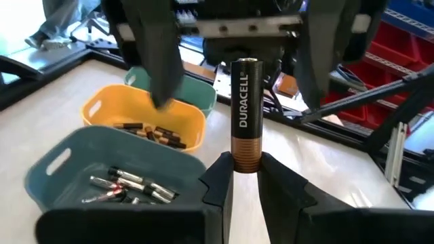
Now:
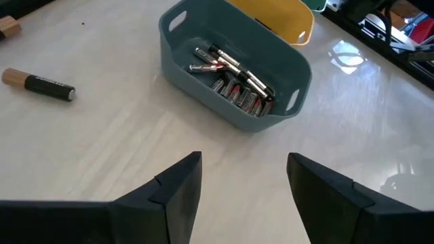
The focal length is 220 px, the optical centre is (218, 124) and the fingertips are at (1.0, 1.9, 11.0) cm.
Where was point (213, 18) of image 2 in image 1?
[105, 143]
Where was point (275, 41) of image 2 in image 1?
[170, 152]
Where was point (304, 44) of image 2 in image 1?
[199, 144]
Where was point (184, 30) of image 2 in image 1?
[74, 163]
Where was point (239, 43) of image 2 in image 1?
[139, 158]
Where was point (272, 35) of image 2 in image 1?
[164, 147]
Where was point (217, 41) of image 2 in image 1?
[116, 161]
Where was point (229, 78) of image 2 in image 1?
[131, 199]
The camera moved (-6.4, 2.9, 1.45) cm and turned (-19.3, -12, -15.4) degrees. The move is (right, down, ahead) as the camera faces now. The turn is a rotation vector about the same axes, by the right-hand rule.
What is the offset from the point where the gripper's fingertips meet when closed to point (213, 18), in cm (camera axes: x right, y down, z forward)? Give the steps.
Match in image 1: (105, 143)
Lens distortion: small
Corrected for the turn = (105, 143) rotated by (19.3, 12, 15.4) degrees = (163, 46)
Parallax in x = 163 - 213 = -50 px
Pixels from centre = 163 - 218 = -55 px
Depth = (focal length × move right - pixels from centre × move ahead) / parallax = (220 × (-6.4) - (-55) × 1.45) / (-50) = (-1408 - (-79.75)) / (-50) = -1328.25 / (-50) = 26.6 cm
Right of the camera = (x - centre x) × depth / focal length = (213 - 218) × 26.6 / 220 = -0.6 cm
Down from the camera = (y - centre y) × depth / focal length = (18 - 124) × 26.6 / 220 = -12.8 cm
From the fingertips = (right, down, depth) - fingertips = (-0.6, -12.8, 26.6) - (1.0, 1.9, 11.0) = (-1.6, -14.7, 15.6) cm
Is that point where the fingertips would close? no
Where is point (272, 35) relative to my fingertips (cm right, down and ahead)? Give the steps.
Match in image 1: (164, 147)
Lens distortion: small
Corrected for the turn = (164, 147) rotated by (19.3, 12, 15.4) degrees = (216, 64)
Parallax in x = 216 - 272 = -56 px
Pixels from centre = 216 - 218 = -2 px
Depth = (focal length × move right - pixels from centre × move ahead) / parallax = (220 × (-6.4) - (-2) × 1.45) / (-56) = (-1408 - (-2.9)) / (-56) = -1405.1 / (-56) = 25.1 cm
Right of the camera = (x - centre x) × depth / focal length = (272 - 218) × 25.1 / 220 = 6.2 cm
Down from the camera = (y - centre y) × depth / focal length = (35 - 124) × 25.1 / 220 = -10.2 cm
From the fingertips = (right, down, depth) - fingertips = (6.2, -10.2, 25.1) - (1.0, 1.9, 11.0) = (5.2, -12.1, 14.1) cm
Is that point where the fingertips would close? no
